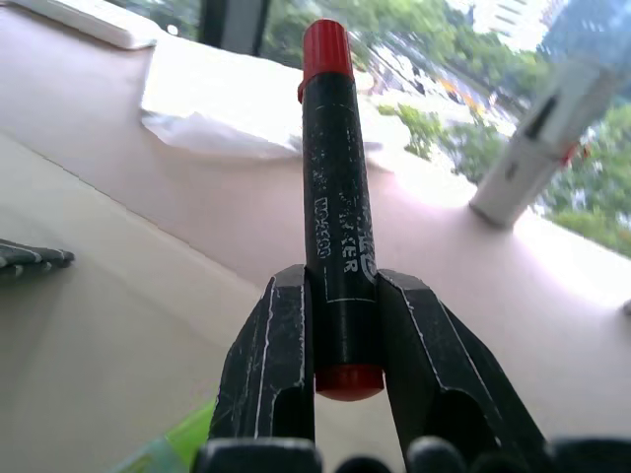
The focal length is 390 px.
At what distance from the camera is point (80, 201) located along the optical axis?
0.257 meters

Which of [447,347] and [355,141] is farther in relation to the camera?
[355,141]

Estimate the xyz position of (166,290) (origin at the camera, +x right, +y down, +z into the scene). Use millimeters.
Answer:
(-82, 31, 222)

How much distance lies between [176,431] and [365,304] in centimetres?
11.7

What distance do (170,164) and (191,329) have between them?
16.8 cm

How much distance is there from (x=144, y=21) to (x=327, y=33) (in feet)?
1.605

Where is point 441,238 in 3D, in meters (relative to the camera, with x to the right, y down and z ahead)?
(0.125, 0.002, 0.372)

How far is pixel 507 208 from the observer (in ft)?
1.385

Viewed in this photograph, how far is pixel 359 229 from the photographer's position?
9.9 cm

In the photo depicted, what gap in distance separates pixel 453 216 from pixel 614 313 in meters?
0.174

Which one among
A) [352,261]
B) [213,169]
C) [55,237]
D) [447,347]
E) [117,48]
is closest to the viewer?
[447,347]

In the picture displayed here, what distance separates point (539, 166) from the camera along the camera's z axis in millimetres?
390

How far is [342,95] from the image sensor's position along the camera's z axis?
12.1 centimetres

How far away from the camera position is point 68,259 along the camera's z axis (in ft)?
0.695

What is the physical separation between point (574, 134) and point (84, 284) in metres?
0.427

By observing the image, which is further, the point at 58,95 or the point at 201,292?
the point at 58,95

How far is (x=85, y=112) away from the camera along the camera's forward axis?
33.7cm

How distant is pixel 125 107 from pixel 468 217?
1.206 ft

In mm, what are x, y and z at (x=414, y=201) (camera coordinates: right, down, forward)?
(112, -38, 417)

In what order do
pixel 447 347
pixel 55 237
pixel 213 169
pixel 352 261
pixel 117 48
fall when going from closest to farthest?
pixel 447 347, pixel 352 261, pixel 55 237, pixel 213 169, pixel 117 48

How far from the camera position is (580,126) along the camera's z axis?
36.7 cm

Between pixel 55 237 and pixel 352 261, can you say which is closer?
pixel 352 261

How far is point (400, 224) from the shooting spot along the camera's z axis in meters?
0.369
